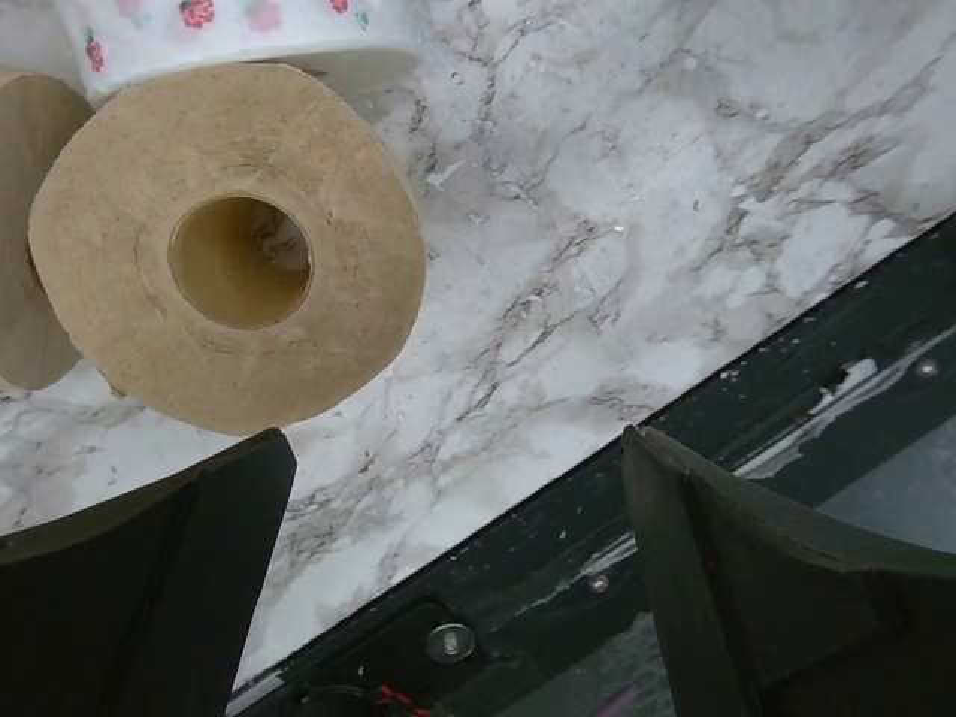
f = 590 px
is the tan-brown paper towel roll at (233, 342) over 0.2 meters wide
a) Yes
b) No
Answer: b
depth of the tan-brown paper towel roll at (233, 342)
a) 0.101 meters
b) 0.181 meters
Answer: b
